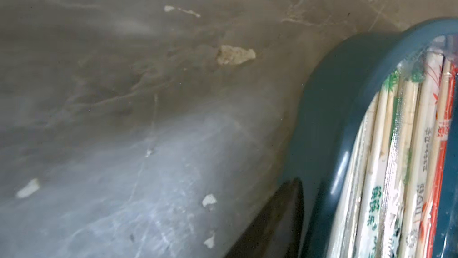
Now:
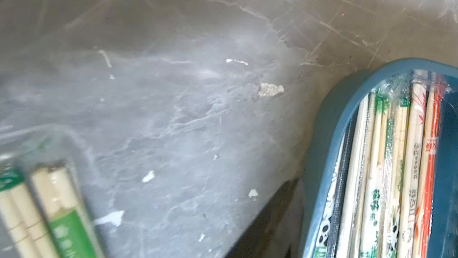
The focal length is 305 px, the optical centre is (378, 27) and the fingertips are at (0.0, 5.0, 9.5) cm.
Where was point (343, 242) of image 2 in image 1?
[335, 252]
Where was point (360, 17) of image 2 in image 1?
out of view
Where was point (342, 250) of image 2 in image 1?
out of view
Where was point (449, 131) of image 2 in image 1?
out of view
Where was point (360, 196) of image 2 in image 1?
[358, 195]
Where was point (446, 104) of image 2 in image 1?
out of view
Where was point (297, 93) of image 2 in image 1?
[275, 61]
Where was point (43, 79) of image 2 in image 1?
out of view
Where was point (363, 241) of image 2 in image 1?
[359, 250]
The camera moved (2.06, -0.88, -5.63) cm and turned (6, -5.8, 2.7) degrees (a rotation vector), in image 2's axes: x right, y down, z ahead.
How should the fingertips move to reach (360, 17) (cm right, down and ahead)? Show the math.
Match in image 1: out of view, so can't triangulate
Depth by eye ~ 22.2 cm
Right of the camera = (x - centre x) * depth / focal length = (360 - 378) * 22.2 / 305 = -1.3 cm
Down from the camera = (y - centre y) * depth / focal length = (17 - 27) * 22.2 / 305 = -0.7 cm
From the fingertips = (right, down, depth) - fingertips = (-1.3, -0.7, 22.2) - (0.0, 5.0, 9.5) = (-1.3, -5.7, 12.7) cm
Would closing now pinch that exact spot? no
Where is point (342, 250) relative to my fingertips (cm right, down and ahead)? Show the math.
Match in image 1: out of view, so can't triangulate
Depth by eye ~ 19.1 cm
Right of the camera ~ -2.2 cm
Down from the camera ~ 13.1 cm
From the fingertips = (right, down, depth) - fingertips = (-2.2, 13.1, 19.1) - (0.0, 5.0, 9.5) = (-2.2, 8.1, 9.6) cm
Would closing now pinch that exact spot? no
